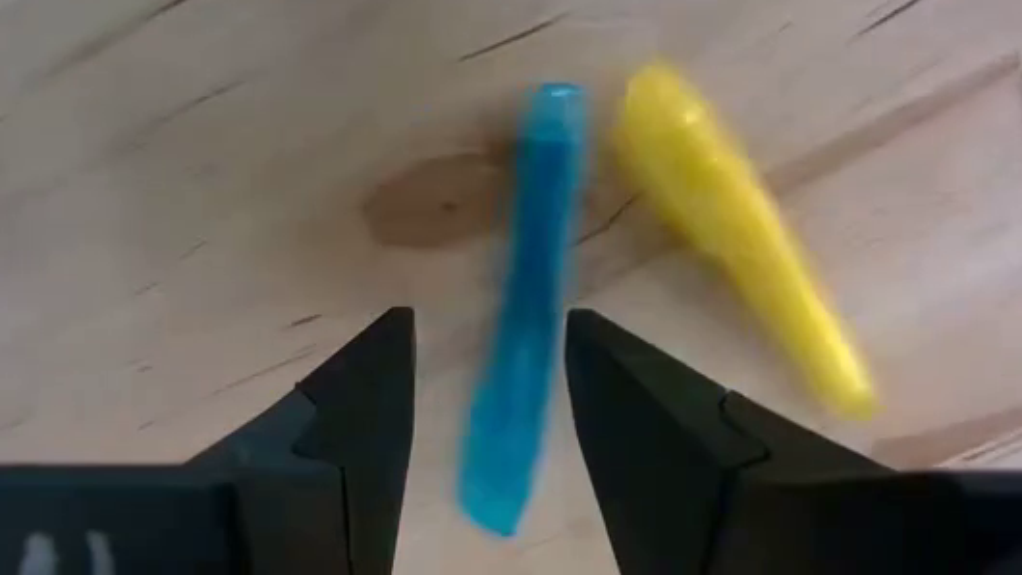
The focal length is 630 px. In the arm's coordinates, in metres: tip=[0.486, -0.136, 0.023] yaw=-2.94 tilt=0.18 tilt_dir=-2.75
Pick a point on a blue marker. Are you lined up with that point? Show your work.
Blue marker: at (519, 305)
Spot straight below the gripper: (490, 321)
Error right in the image: about 0.005 m
Error up in the image: about 0.003 m
Image right, in the arm's axes = (cos(yaw), sin(yaw)) = (cos(-2.94), sin(-2.94)) = (-0.980, -0.200)
Image up, in the arm's axes = (-sin(yaw), cos(yaw)) = (0.200, -0.980)
Move = error right * image right + error up * image up = 0.005 * (-0.980, -0.200) + 0.003 * (0.200, -0.980) = (-0.004, -0.004) m
Goal = tip + move = (0.486, -0.136) + (-0.004, -0.004) = (0.482, -0.140) m
Length of the move = sqrt((-0.004)^2 + (-0.004)^2) = 0.006 m
Lined up (within 0.02 m)? 0.006 < 0.02, so yes
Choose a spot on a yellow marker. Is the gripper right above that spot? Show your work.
Yellow marker: at (739, 228)
Spot straight below the gripper: (490, 321)
Error right in the image: about 0.044 m
Error up in the image: about 0.017 m
Image right, in the arm's axes = (cos(yaw), sin(yaw)) = (cos(-2.94), sin(-2.94)) = (-0.980, -0.200)
Image up, in the arm's axes = (-sin(yaw), cos(yaw)) = (0.200, -0.980)
Move = error right * image right + error up * image up = 0.044 * (-0.980, -0.200) + 0.017 * (0.200, -0.980) = (-0.040, -0.025) m
Goal = tip + move = (0.486, -0.136) + (-0.040, -0.025) = (0.446, -0.161) m
Length of the move = sqrt((-0.040)^2 + (-0.025)^2) = 0.047 m
Lined up (within 0.02 m)? 0.047 >= 0.02, so no
